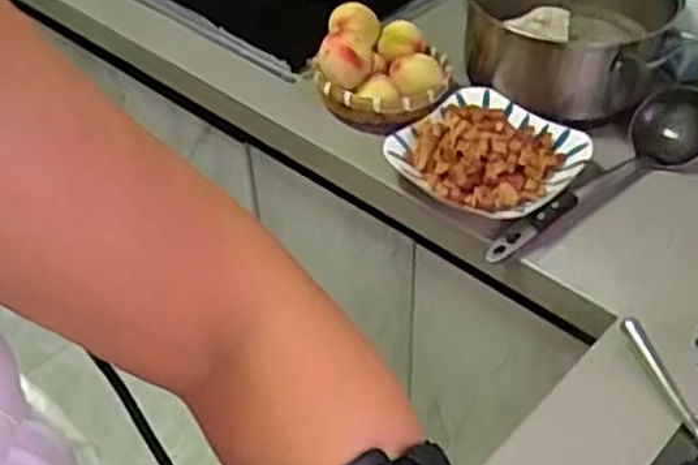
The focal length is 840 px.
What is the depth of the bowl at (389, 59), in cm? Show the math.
Edge pixels: (318, 49), (443, 97)
True span: about 15.7 cm
Span in the image = sqrt((443 - 318)^2 + (97 - 49)^2) = 134 px
Distance = focal length * true span / span in the image = 840 * 15.7 / 134 = 98.4 cm
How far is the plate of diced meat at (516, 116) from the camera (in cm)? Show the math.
Edge pixels: (383, 143), (592, 153)
True span: about 22.8 cm
Span in the image = sqrt((592 - 383)^2 + (153 - 143)^2) = 209 px
Distance = focal length * true span / span in the image = 840 * 22.8 / 209 = 91.6 cm
